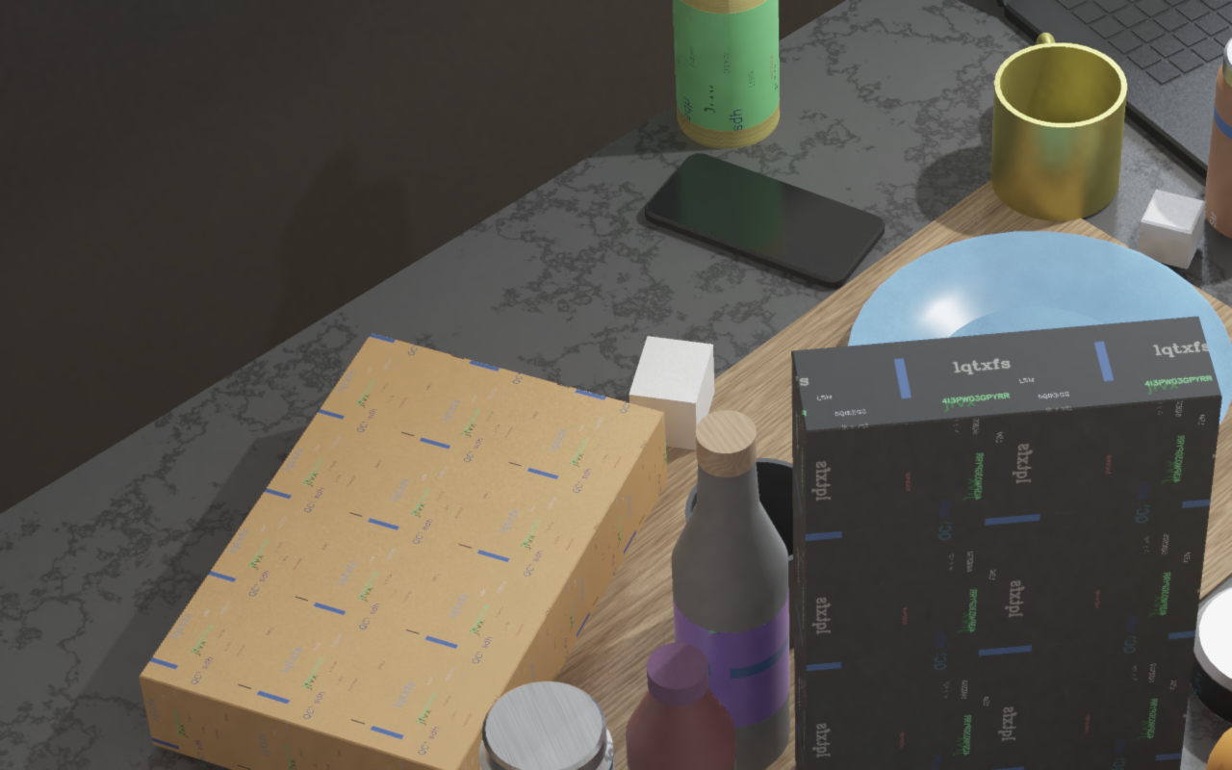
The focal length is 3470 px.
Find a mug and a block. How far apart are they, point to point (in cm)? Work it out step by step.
Mug: at (1058, 131), depth ≈ 210.7 cm
Block: at (676, 386), depth ≈ 201.3 cm
Offset across the image ≈ 28.0 cm
Depth offset = 210.7 - 201.3 = 9.4 cm
Straight-line distance = √(offset across the image² + depth offset²) = √(28.0² + 9.4²) = 29.5 cm
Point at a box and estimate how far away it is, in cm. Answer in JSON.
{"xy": [406, 568], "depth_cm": 189.4}
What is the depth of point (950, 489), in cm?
163.8
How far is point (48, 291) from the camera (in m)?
2.175
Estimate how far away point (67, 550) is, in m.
1.998
